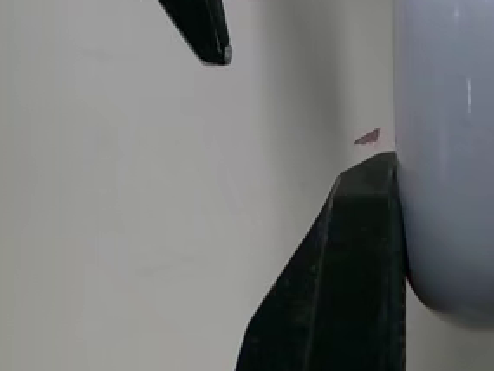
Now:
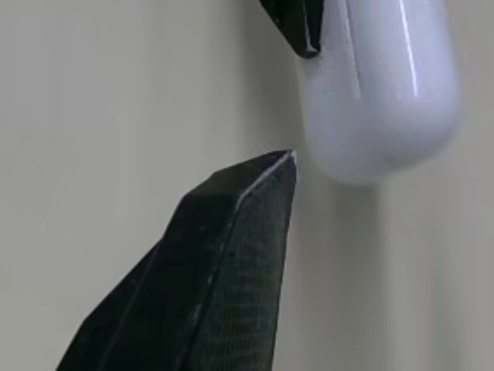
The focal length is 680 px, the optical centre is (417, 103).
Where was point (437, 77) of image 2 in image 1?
moved
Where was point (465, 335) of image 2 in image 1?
out of view
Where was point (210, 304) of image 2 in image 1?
on the gripper
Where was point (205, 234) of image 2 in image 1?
on the gripper
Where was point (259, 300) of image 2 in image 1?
on the gripper
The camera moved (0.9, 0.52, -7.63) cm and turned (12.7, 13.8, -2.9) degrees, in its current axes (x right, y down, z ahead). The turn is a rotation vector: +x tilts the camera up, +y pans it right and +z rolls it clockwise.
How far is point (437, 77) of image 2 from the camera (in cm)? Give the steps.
Match in image 1: it moved, so can't triangulate
Estimated depth ≈ 13.4 cm
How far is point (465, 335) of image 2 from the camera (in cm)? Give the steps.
Match in image 1: out of view, so can't triangulate
Estimated depth ≈ 24.1 cm
